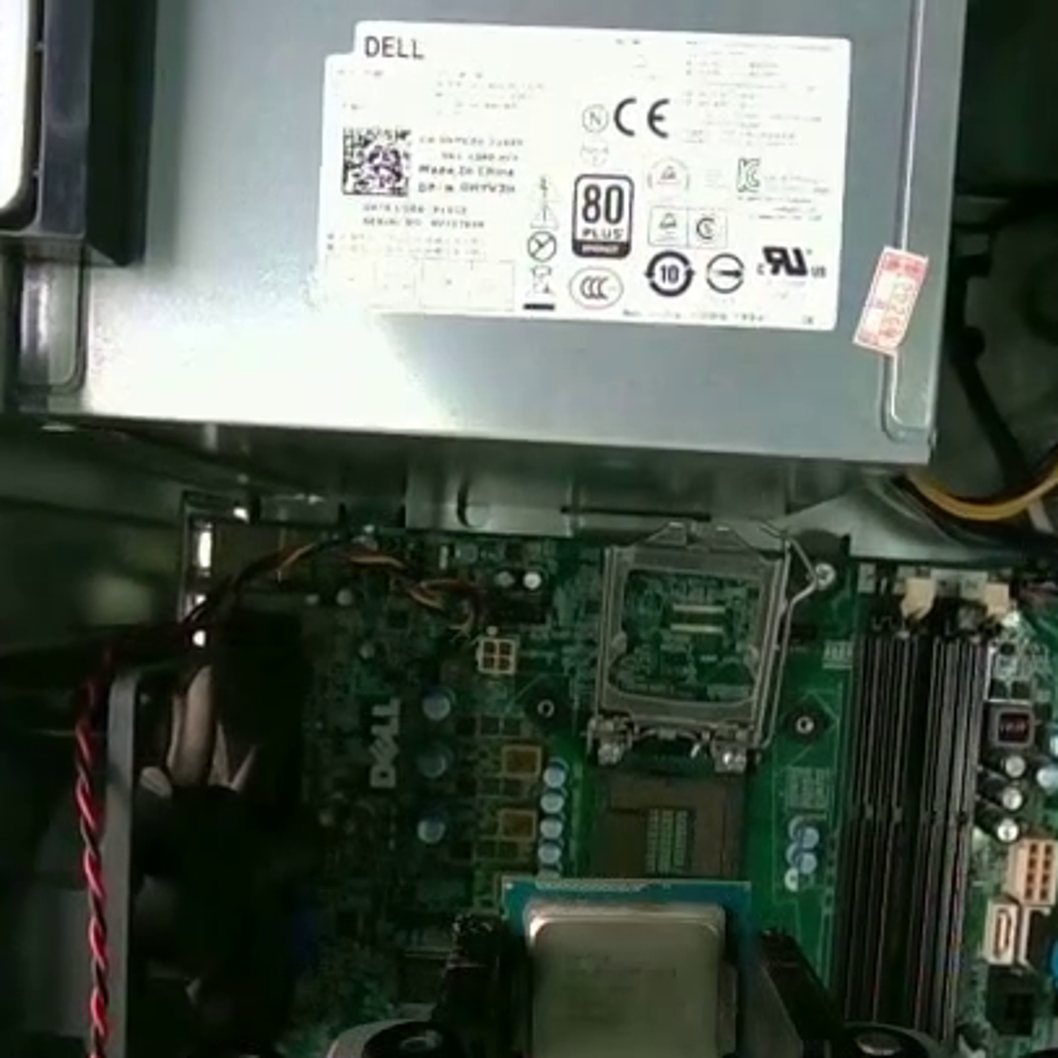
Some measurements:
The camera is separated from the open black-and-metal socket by 297 mm.
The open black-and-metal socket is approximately 48 mm in width.
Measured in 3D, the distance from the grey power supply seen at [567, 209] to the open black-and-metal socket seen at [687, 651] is 162 mm.
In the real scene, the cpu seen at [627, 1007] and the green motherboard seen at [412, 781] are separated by 157 mm, point to point.
